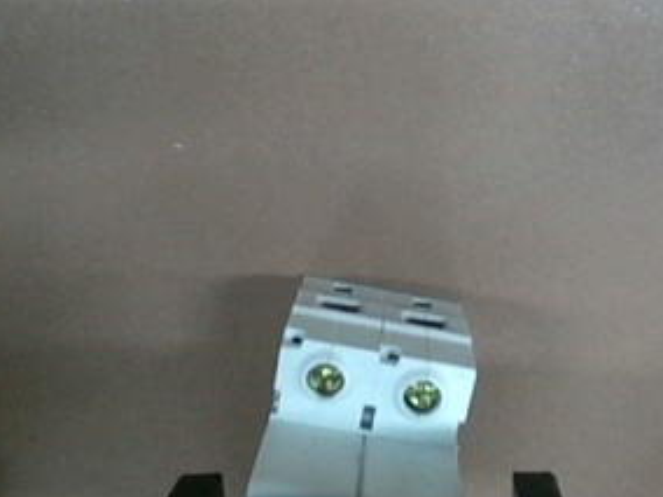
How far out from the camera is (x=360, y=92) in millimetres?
193

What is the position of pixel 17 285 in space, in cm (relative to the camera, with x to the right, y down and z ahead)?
(-7.0, 0.8, 21.2)

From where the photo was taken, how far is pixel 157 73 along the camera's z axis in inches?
7.70

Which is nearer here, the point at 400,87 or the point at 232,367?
the point at 400,87

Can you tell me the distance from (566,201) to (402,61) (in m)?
0.047

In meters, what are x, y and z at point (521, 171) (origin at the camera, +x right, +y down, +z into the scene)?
(0.042, -0.017, 0.195)

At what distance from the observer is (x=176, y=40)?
0.634ft

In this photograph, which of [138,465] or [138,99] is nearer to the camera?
[138,99]

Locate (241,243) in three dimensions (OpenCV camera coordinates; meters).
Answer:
(-0.019, -0.001, 0.205)

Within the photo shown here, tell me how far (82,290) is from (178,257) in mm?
23

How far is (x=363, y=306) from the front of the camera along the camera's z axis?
19.0cm

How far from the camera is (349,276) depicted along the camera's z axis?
0.205 meters

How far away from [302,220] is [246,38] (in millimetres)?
41

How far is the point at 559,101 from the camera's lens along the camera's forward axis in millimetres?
190

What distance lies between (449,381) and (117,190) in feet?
0.284

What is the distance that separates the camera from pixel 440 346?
17.4 cm

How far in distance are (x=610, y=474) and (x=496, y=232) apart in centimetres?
6.6

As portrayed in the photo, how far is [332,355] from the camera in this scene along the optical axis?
0.166 m

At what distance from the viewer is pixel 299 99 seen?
0.194 metres

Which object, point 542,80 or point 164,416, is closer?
point 542,80

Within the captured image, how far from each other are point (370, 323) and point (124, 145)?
67 mm
